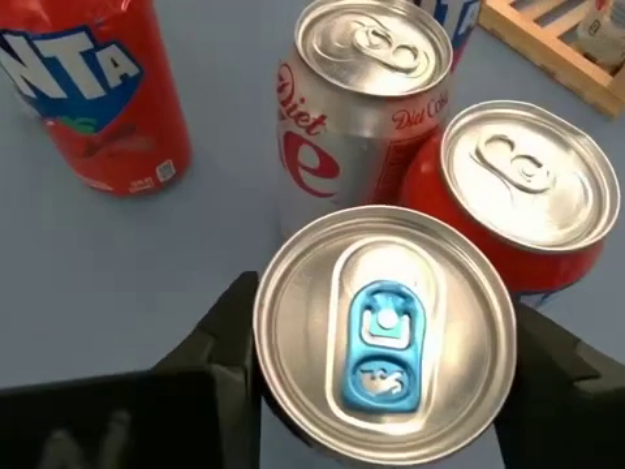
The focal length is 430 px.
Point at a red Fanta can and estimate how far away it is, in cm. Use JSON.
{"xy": [76, 47], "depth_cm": 15.4}
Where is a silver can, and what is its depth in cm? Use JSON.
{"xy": [362, 72], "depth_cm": 12.9}
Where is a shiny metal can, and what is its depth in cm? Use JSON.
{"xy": [386, 339], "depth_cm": 8.1}
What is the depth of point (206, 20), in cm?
30.0
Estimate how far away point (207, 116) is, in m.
0.26
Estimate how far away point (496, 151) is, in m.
0.12
